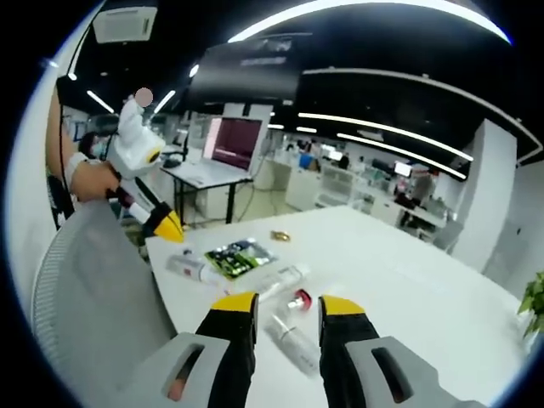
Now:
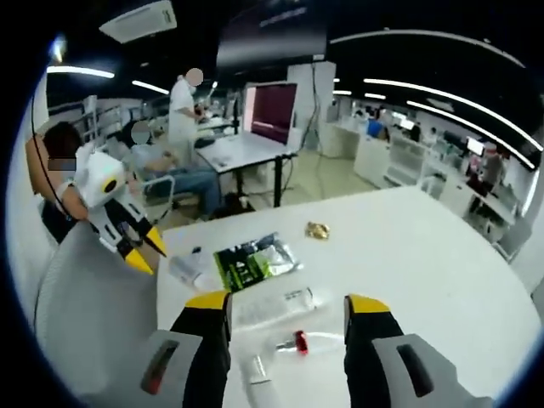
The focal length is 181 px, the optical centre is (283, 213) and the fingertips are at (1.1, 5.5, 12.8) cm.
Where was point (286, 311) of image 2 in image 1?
[283, 280]
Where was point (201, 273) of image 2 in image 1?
[205, 264]
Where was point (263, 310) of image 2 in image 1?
[266, 283]
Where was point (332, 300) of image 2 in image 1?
[311, 271]
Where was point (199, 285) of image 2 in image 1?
[205, 273]
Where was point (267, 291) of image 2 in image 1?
[261, 272]
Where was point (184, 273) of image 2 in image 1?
[188, 265]
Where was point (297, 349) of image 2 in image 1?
[303, 302]
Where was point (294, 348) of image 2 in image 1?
[301, 302]
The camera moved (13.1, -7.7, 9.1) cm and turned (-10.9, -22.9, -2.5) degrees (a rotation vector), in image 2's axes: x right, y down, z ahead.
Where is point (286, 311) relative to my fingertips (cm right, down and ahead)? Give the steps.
In image 1: (283, 280)
Lens distortion: small
Corrected for the turn = (283, 280) rotated by (10.9, 22.9, 2.5) degrees = (355, 248)
Parallax in x = 355 - 286 = 69 px
Pixels from centre = 355 - 283 = 72 px
Depth = (focal length · move right - pixels from centre · move ahead) / parallax = (181 · 13.1 - 72 · 9.1) / 69 = (2371.1 - 655.2) / 69 = 1715.9 / 69 = 24.9 cm
Right of the camera ≈ 0.5 cm
Down from the camera ≈ 15.2 cm
Offset = (right, down, depth) - fingertips = (0.5, 15.2, 24.9) - (1.1, 5.5, 12.8) = (-0.6, 9.7, 12.1) cm
Would closing now pinch that exact spot? no
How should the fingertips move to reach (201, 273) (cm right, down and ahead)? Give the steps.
In image 1: (205, 264)
Lens distortion: significant, but it mostly cancels in the depth
Corrected for the turn = (205, 264) rotated by (10.9, 22.9, 2.5) degrees = (282, 224)
Parallax in x = 282 - 201 = 81 px
Pixels from centre = 282 - 283 = -1 px
Depth = (focal length · move right - pixels from centre · move ahead) / parallax = (181 · 13.1 - (-1) · 9.1) / 81 = (2371.1 - (-9.1)) / 81 = 2380.2 / 81 = 29.4 cm
Right of the camera ≈ -14.9 cm
Down from the camera ≈ 11.0 cm
Offset = (right, down, depth) - fingertips = (-14.9, 11.0, 29.4) - (1.1, 5.5, 12.8) = (-16.0, 5.5, 16.6) cm
Would closing now pinch that exact spot? no
